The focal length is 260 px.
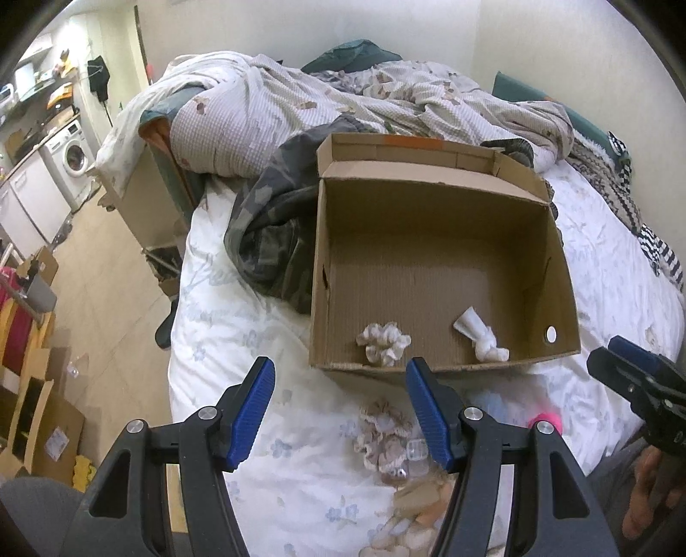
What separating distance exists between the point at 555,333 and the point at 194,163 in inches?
25.72

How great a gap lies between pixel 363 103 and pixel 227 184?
0.398 m

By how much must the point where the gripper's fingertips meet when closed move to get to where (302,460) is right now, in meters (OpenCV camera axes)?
(-0.037, 0.135, 0.094)

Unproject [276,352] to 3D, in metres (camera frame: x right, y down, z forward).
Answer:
(-0.072, 0.069, 0.289)

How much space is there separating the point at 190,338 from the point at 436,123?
1.903 feet

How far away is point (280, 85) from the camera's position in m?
0.521

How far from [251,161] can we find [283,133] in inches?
3.41

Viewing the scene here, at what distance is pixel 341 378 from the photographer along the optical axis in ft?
0.894

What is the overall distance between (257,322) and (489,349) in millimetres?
278

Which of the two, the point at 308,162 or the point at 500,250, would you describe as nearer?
the point at 500,250

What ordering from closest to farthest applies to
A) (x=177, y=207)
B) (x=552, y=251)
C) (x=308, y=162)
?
1. (x=552, y=251)
2. (x=308, y=162)
3. (x=177, y=207)

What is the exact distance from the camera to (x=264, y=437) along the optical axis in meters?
0.237

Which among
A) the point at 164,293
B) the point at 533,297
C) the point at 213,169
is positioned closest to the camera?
the point at 533,297

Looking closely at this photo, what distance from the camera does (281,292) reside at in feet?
1.069

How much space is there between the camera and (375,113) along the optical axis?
1.742 feet

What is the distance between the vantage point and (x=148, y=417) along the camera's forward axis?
65.9cm

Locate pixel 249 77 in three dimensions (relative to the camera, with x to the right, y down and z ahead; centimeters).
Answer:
(-24.0, -56.3, 49.5)

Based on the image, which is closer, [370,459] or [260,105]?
[370,459]

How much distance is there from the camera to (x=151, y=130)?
0.326 metres

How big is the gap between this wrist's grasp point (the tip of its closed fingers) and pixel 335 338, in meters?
0.170

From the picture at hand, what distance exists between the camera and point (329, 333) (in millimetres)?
302

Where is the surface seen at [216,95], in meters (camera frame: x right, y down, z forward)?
(-0.246, -0.389, 0.375)

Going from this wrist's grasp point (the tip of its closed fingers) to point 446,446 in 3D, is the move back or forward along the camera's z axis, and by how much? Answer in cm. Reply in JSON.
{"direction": "back", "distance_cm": 6.6}

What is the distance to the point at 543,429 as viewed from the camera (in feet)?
0.192

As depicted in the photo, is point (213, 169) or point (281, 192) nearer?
point (281, 192)

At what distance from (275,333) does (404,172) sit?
0.246m

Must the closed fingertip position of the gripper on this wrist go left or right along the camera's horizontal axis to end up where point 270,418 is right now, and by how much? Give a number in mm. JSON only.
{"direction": "left", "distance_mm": 73}
